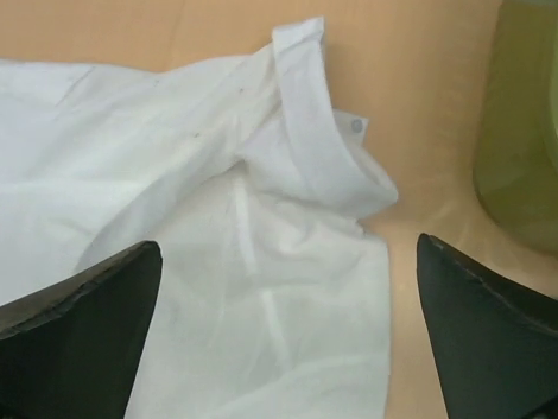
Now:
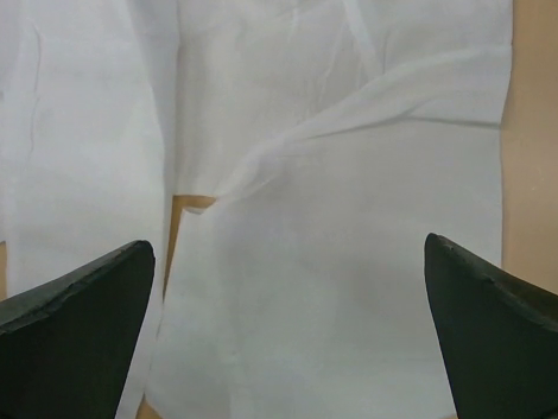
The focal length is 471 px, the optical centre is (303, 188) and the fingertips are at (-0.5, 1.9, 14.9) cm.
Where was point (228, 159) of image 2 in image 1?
out of view
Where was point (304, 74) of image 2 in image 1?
[228, 362]
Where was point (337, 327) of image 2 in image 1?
out of view
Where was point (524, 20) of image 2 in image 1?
[398, 336]
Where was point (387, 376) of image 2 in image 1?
out of view
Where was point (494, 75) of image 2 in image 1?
[377, 377]
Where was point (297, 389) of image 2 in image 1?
out of view
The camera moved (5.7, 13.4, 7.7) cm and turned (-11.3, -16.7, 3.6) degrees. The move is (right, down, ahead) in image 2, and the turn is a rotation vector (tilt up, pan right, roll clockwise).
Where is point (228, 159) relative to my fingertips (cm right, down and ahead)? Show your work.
In image 1: out of view, so can't triangulate
Depth ≈ 31.6 cm
Right of the camera = (x - centre x) · depth / focal length = (228 - 303) · 31.6 / 471 = -5.0 cm
Down from the camera = (y - centre y) · depth / focal length = (159 - 188) · 31.6 / 471 = -1.9 cm
Offset = (right, down, depth) - fingertips = (-5.0, -1.9, 31.6) - (-0.5, 1.9, 14.9) = (-4.5, -3.8, 16.7) cm
Between the fingers? no
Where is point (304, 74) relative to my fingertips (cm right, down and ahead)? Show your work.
In image 1: (228, 362)
Lens distortion: small
With the camera's turn undone = (228, 362) rotated by (11.3, 16.7, -3.6) degrees = (375, 262)
Disparity in y = 262 - 74 = 188 px
Pixels from centre = 262 - 188 = 74 px
Depth = (focal length · move down - pixels from centre · move ahead) / disparity = (471 · 13.4 - 74 · 7.7) / 188 = (6311.4 - 569.8) / 188 = 5741.6 / 188 = 30.5 cm
Right of the camera = (x - centre x) · depth / focal length = (304 - 303) · 30.5 / 471 = 0.1 cm
Down from the camera = (y - centre y) · depth / focal length = (74 - 188) · 30.5 / 471 = -7.4 cm
Offset = (right, down, depth) - fingertips = (0.1, -7.4, 30.5) - (-0.5, 1.9, 14.9) = (0.6, -9.3, 15.6) cm
Between the fingers? no
